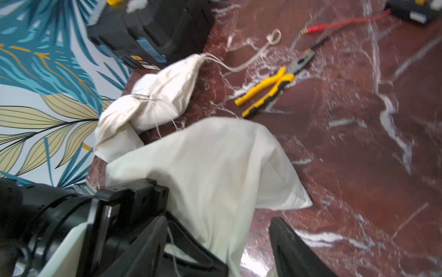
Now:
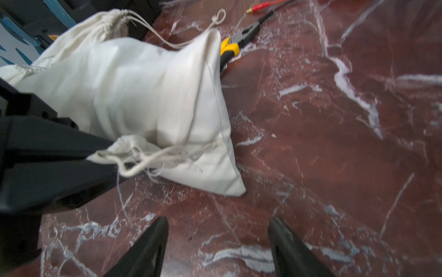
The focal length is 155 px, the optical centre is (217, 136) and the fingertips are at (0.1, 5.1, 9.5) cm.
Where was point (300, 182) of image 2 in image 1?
[339, 196]
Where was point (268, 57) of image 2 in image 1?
[321, 87]
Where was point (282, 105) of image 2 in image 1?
[330, 135]
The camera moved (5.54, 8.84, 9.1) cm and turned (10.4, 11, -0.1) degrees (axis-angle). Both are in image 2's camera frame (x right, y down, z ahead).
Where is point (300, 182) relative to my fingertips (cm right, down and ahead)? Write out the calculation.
Match in image 1: (339, 196)
Lens distortion: small
Corrected for the turn = (339, 196) rotated by (-10.4, -11, 0.1) degrees = (304, 221)
Shift in y = 221 - 182 = 39 px
Pixels from centre = 221 - 136 = 85 px
Depth = (focal length * move down - pixels from centre * move ahead) / shift = (155 * 8.84 - 85 * 9.1) / 39 = (1370.2 - 773.5) / 39 = 596.7 / 39 = 15.3 cm
Right of the camera ≈ 8.2 cm
Down from the camera ≈ 4.3 cm
From the fingertips = (right, down, depth) - fingertips = (8.2, 4.3, 15.3) - (0.1, 5.1, 9.5) = (8.1, -0.8, 5.8) cm
Between the fingers? no
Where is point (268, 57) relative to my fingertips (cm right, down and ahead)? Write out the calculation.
Match in image 1: (321, 87)
Lens distortion: small
Corrected for the turn = (321, 87) rotated by (-10.4, -11, 0.1) degrees = (280, 120)
Shift in y = 120 - 57 = 63 px
Pixels from centre = 120 - 136 = -16 px
Depth = (focal length * move down - pixels from centre * move ahead) / shift = (155 * 8.84 - (-16) * 9.1) / 63 = (1370.2 - (-145.6)) / 63 = 1515.8 / 63 = 24.1 cm
Right of the camera ≈ 8.0 cm
Down from the camera ≈ -11.4 cm
From the fingertips = (right, down, depth) - fingertips = (8.0, -11.4, 24.1) - (0.1, 5.1, 9.5) = (7.9, -16.5, 14.6) cm
Between the fingers? no
